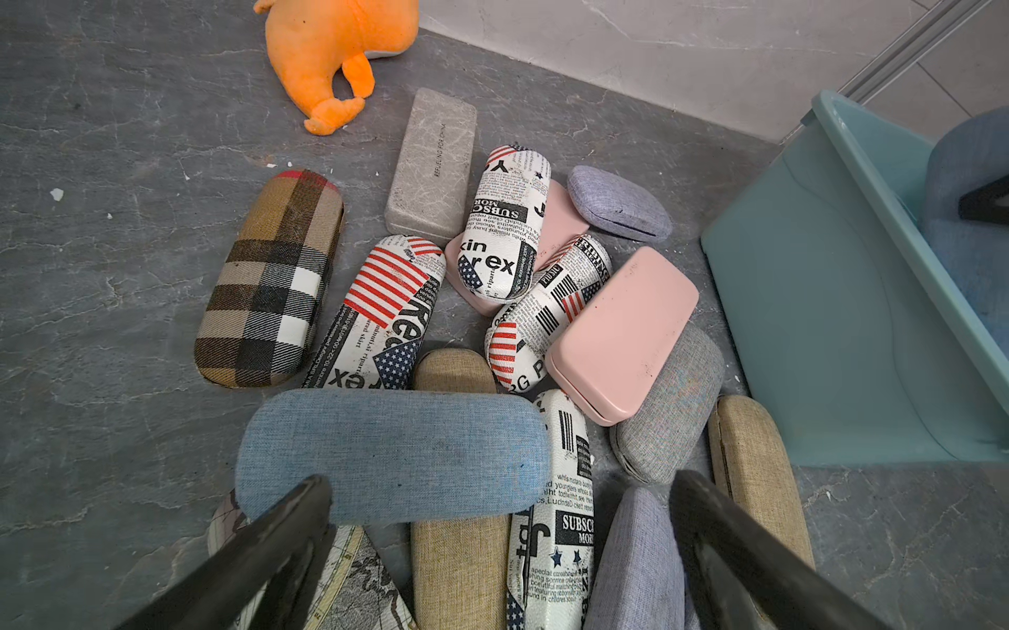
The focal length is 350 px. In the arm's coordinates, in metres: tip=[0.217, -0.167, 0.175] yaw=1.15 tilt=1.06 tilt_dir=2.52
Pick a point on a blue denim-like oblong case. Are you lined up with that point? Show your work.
Blue denim-like oblong case: pixel (392, 452)
Going straight down, the gripper lands at: (437, 515)
Error right in the picture ~ -0.027 m
Error up in the picture ~ 0.025 m
Picture right, in the arm's axes = (cos(yaw), sin(yaw)) = (cos(1.15), sin(1.15)) = (0.408, 0.913)
Picture up, in the arm's axes = (-sin(yaw), cos(yaw)) = (-0.913, 0.408)
Move = error right * picture right + error up * picture up = -0.027 * (0.408, 0.913) + 0.025 * (-0.913, 0.408) = (-0.034, -0.014) m
New position = tip + move = (0.217, -0.167) + (-0.034, -0.014) = (0.183, -0.181) m
Distance to move = sqrt((-0.034)**2 + (-0.014)**2) = 0.037 m
Lined up (within 0.02 m)? 0.037 >= 0.02, so no
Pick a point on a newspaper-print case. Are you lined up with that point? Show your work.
Newspaper-print case: pixel (552, 518)
Going straight down, the gripper lands at: (437, 515)
Error right in the picture ~ 0.068 m
Error up in the picture ~ 0.000 m
Picture right, in the arm's axes = (cos(yaw), sin(yaw)) = (cos(1.15), sin(1.15)) = (0.408, 0.913)
Picture up, in the arm's axes = (-sin(yaw), cos(yaw)) = (-0.913, 0.408)
Move = error right * picture right + error up * picture up = 0.068 * (0.408, 0.913) + 0.000 * (-0.913, 0.408) = (0.028, 0.062) m
New position = tip + move = (0.217, -0.167) + (0.028, 0.062) = (0.245, -0.105) m
Distance to move = sqrt(0.028**2 + 0.062**2) = 0.068 m
Lined up (within 0.02 m)? 0.068 >= 0.02, so no
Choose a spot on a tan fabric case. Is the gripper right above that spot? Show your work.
Tan fabric case: pixel (458, 549)
Going straight down, the gripper lands at: (437, 515)
Error right in the picture ~ 0.020 m
Error up in the picture ~ -0.014 m
Picture right, in the arm's axes = (cos(yaw), sin(yaw)) = (cos(1.15), sin(1.15)) = (0.408, 0.913)
Picture up, in the arm's axes = (-sin(yaw), cos(yaw)) = (-0.913, 0.408)
Move = error right * picture right + error up * picture up = 0.020 * (0.408, 0.913) + (-0.014) * (-0.913, 0.408) = (0.021, 0.013) m
New position = tip + move = (0.217, -0.167) + (0.021, 0.013) = (0.238, -0.154) m
Distance to move = sqrt(0.021**2 + 0.013**2) = 0.025 m
Lined up (within 0.02 m)? 0.025 >= 0.02, so no
